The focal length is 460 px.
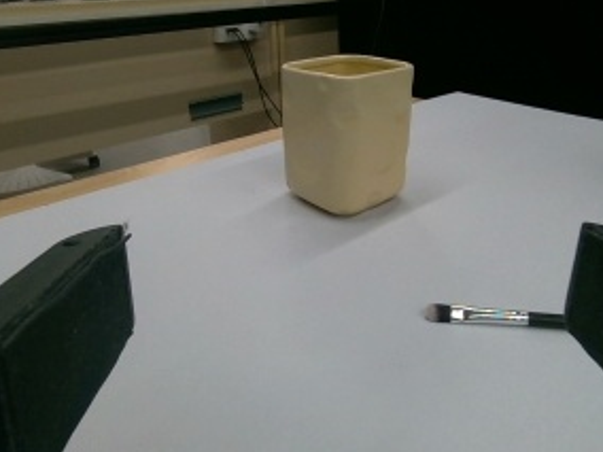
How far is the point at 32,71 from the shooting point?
1240 millimetres

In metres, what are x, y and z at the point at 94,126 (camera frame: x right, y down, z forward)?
(-0.640, -0.309, 1.409)

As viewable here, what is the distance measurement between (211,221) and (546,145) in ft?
1.231

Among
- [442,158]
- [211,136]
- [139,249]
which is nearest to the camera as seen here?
[139,249]

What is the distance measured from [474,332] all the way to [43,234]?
313mm

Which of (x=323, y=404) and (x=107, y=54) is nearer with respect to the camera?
(x=323, y=404)

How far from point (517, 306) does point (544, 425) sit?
0.081 meters

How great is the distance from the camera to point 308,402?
210 millimetres

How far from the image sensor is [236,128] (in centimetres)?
179.7

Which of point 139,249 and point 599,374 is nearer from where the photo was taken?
point 599,374

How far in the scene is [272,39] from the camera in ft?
5.398

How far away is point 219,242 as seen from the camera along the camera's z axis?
336mm

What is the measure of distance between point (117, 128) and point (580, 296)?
1543mm

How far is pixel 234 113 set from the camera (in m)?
1.695

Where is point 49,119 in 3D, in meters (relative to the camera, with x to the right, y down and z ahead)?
(-0.733, -0.310, 1.323)

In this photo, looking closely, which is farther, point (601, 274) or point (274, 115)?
point (274, 115)

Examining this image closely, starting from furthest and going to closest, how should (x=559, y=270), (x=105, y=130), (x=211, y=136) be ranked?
1. (x=211, y=136)
2. (x=105, y=130)
3. (x=559, y=270)

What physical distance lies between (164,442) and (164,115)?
147.5 cm

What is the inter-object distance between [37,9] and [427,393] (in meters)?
1.352

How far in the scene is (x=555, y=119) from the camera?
57.8 cm

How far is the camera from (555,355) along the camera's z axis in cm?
23.2

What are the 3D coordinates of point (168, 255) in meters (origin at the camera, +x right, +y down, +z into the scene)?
(-0.093, 0.021, 0.322)

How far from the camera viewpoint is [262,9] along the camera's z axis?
1262 mm
